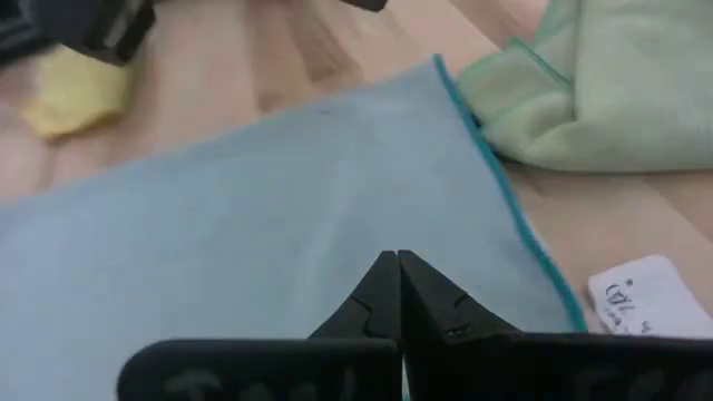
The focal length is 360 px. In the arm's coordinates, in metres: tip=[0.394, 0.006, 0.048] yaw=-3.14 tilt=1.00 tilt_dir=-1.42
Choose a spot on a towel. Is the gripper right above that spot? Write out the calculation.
Towel: pixel (333, 201)
Spot straight below the gripper: (414, 325)
Offset right in the picture ≈ -0.040 m
Offset up in the picture ≈ 0.073 m
Picture right, in the arm's axes = (cos(yaw), sin(yaw)) = (cos(-3.14), sin(-3.14)) = (-1.000, -0.002)
Picture up, in the arm's axes = (-sin(yaw), cos(yaw)) = (0.002, -1.000)
Move = offset right × picture right + offset up × picture up = -0.040 × (-1.000, -0.002) + 0.073 × (0.002, -1.000) = (0.040, -0.073) m
Goal = tip + move = (0.394, 0.006) + (0.040, -0.073) = (0.434, -0.067) m
Length of the move = √(0.040² + (-0.073)²) = 0.083 m
Lined up (within 0.02 m)? 0.083 ≥ 0.02, so no
